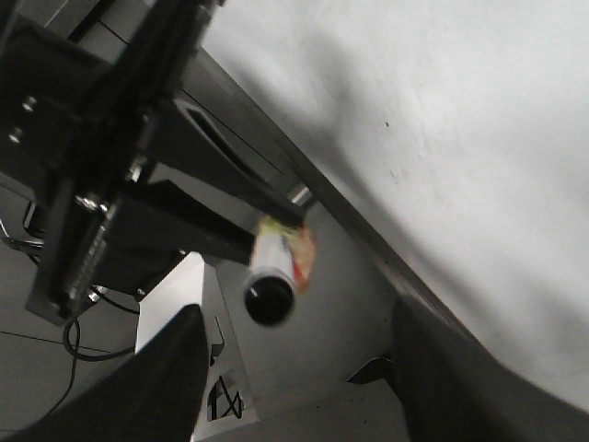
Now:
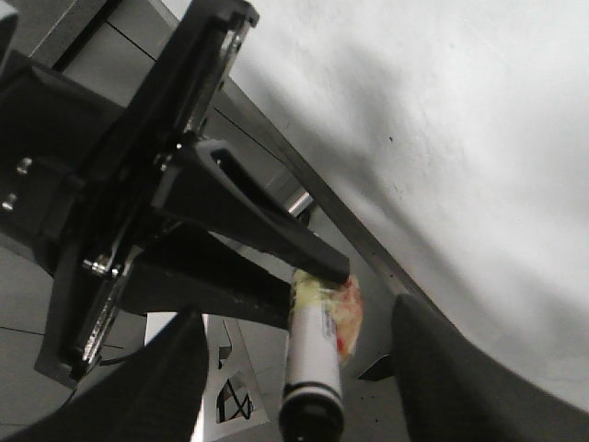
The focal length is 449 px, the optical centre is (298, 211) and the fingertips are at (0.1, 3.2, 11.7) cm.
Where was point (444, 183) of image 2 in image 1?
[439, 165]
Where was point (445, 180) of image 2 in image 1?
[440, 161]
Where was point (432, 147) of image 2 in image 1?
[426, 130]
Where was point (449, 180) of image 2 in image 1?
[444, 162]
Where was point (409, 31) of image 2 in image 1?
[405, 16]
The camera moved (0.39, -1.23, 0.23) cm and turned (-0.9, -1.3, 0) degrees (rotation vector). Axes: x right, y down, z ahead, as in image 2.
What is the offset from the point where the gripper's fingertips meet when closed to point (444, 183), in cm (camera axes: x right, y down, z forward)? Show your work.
Match in image 1: (439, 165)
Lens distortion: small
Without the rotation = (439, 165) rotated by (0.9, 1.3, 0) degrees = (451, 157)
Disparity in y = 157 - 183 = -26 px
Pixels from centre = 157 - 211 = -54 px
Depth = (focal length * move down - pixels from centre * move ahead) / disparity = (449 * (-1.23) - (-54) * 0.23) / (-26) = (-552.27 - (-12.42)) / (-26) = -539.85 / (-26) = 20.8 cm
Right of the camera = (x - centre x) * depth / focal length = (444 - 298) * 20.8 / 449 = 6.8 cm
Down from the camera = (y - centre y) * depth / focal length = (183 - 211) * 20.8 / 449 = -1.3 cm
Offset = (right, down, depth) - fingertips = (6.8, -1.3, 20.8) - (0.1, 3.2, 11.7) = (6.7, -4.5, 9.1) cm
Would closing now pinch that exact spot? no
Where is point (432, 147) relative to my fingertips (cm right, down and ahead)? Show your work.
Match in image 1: (426, 130)
Lens distortion: small
Without the rotation = (426, 130) rotated by (0.9, 1.3, 0) degrees = (437, 122)
Disparity in y = 122 - 147 = -25 px
Pixels from centre = 122 - 211 = -89 px
Depth = (focal length * move down - pixels from centre * move ahead) / disparity = (449 * (-1.23) - (-89) * 0.23) / (-25) = (-552.27 - (-20.47)) / (-25) = -531.8 / (-25) = 21.3 cm
Right of the camera = (x - centre x) * depth / focal length = (432 - 298) * 21.3 / 449 = 6.4 cm
Down from the camera = (y - centre y) * depth / focal length = (147 - 211) * 21.3 / 449 = -3.0 cm
Offset = (right, down, depth) - fingertips = (6.4, -3.0, 21.3) - (0.1, 3.2, 11.7) = (6.3, -6.2, 9.6) cm
Would closing now pinch that exact spot? no
